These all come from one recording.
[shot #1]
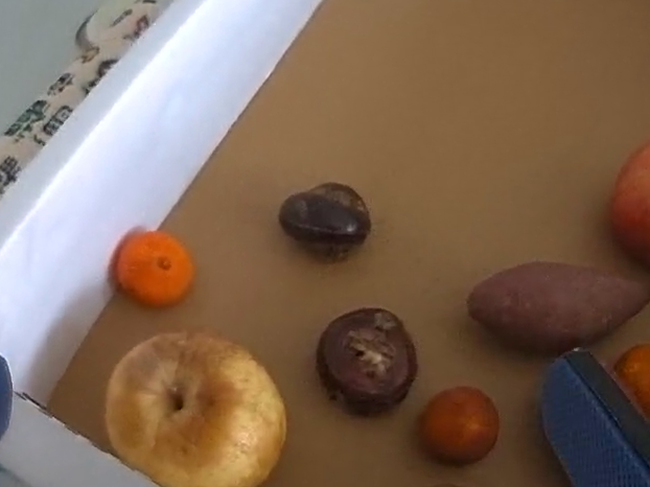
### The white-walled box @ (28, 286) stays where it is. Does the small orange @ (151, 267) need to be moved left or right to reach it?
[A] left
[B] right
A

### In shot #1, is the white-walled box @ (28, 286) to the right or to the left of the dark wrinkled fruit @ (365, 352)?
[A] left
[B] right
A

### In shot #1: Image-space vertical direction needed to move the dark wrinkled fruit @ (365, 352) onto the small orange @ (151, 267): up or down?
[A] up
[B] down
A

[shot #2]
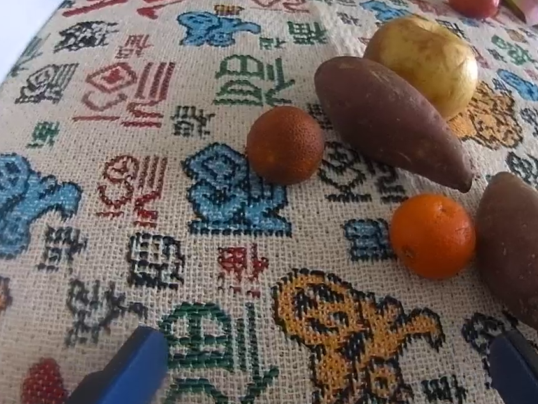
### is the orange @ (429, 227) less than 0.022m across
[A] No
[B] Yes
A

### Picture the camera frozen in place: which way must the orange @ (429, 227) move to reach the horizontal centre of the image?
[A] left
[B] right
A

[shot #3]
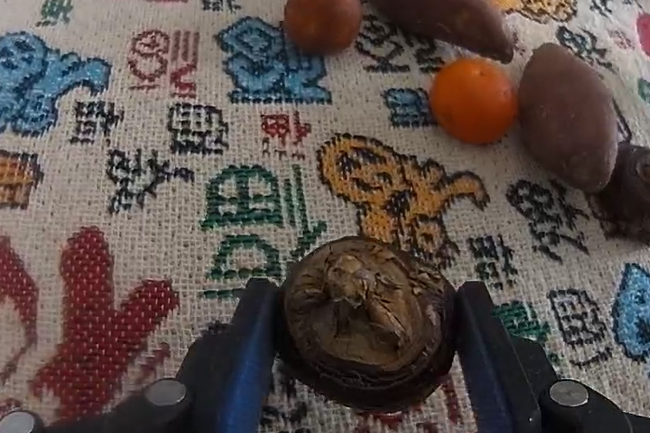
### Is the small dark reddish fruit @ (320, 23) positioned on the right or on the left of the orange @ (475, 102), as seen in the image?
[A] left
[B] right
A

